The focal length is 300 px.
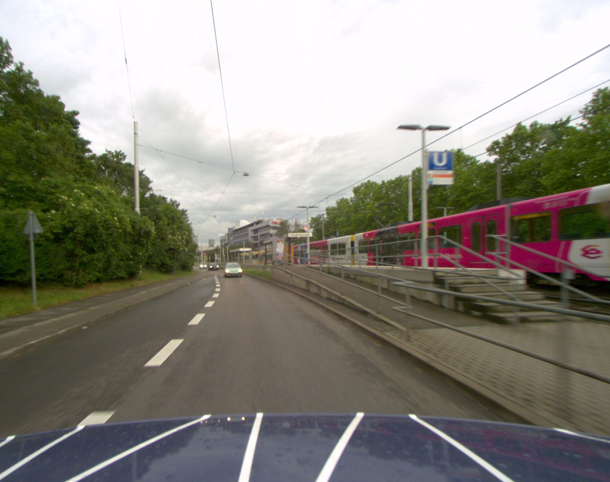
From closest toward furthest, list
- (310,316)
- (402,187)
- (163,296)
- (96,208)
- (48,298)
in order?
(310,316) → (48,298) → (96,208) → (163,296) → (402,187)

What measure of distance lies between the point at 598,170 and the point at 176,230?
36.3 metres

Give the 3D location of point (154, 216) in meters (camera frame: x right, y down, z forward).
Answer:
(-13.06, -2.11, 24.03)

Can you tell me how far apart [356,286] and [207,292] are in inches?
327

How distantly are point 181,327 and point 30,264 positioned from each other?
5.80m

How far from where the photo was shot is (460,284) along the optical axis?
7677 mm

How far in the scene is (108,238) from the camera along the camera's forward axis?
13223 mm

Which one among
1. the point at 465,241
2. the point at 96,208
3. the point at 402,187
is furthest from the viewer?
the point at 402,187

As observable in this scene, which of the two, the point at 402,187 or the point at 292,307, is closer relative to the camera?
the point at 292,307

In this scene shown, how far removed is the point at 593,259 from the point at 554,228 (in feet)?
5.01

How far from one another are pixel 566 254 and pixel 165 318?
44.5 ft

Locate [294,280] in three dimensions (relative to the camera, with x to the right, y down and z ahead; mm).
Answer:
(-724, 2099, 15447)

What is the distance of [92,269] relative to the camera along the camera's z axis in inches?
501

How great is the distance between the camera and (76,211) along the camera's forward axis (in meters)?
11.4

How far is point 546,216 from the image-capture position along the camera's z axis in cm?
1463

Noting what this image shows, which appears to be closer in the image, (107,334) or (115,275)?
(107,334)

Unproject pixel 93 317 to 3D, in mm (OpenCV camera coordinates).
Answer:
(-6579, 2347, 8157)

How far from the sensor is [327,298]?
1021cm

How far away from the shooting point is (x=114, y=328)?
23.9ft

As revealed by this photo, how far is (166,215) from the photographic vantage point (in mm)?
27958

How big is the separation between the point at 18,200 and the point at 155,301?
696cm

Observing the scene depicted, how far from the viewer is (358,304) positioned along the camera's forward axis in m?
8.57

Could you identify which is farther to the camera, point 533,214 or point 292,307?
point 533,214
